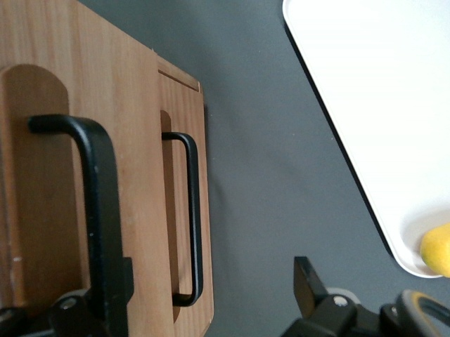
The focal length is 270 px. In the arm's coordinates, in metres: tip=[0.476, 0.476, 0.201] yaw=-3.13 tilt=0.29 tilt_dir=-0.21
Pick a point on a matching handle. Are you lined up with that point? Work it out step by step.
Matching handle: pixel (180, 300)
Spot straight below the gripper: (268, 197)
Error right in the image: about -0.067 m
Error up in the image: about -0.081 m
Image right, in the arm's axes = (cos(yaw), sin(yaw)) = (cos(-3.13), sin(-3.13)) = (-1.000, -0.012)
Image up, in the arm's axes = (-sin(yaw), cos(yaw)) = (0.012, -1.000)
Move = error right * image right + error up * image up = -0.067 * (-1.000, -0.012) + (-0.081) * (0.012, -1.000) = (0.066, 0.082) m
Goal = tip + move = (0.476, 0.476) + (0.066, 0.082) = (0.542, 0.558) m
Distance to move = sqrt(0.066^2 + 0.082^2) = 0.105 m
Lined up (within 0.02 m)? 0.105 >= 0.02, so no
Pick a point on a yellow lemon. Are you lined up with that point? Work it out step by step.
Yellow lemon: pixel (434, 245)
Spot straight below the gripper: (268, 197)
Error right in the image: about 0.180 m
Error up in the image: about -0.040 m
Image right, in the arm's axes = (cos(yaw), sin(yaw)) = (cos(-3.13), sin(-3.13)) = (-1.000, -0.012)
Image up, in the arm's axes = (-sin(yaw), cos(yaw)) = (0.012, -1.000)
Move = error right * image right + error up * image up = 0.180 * (-1.000, -0.012) + (-0.040) * (0.012, -1.000) = (-0.180, 0.038) m
Goal = tip + move = (0.476, 0.476) + (-0.180, 0.038) = (0.296, 0.514) m
Distance to move = sqrt((-0.180)^2 + 0.038^2) = 0.184 m
Lined up (within 0.02 m)? 0.184 >= 0.02, so no
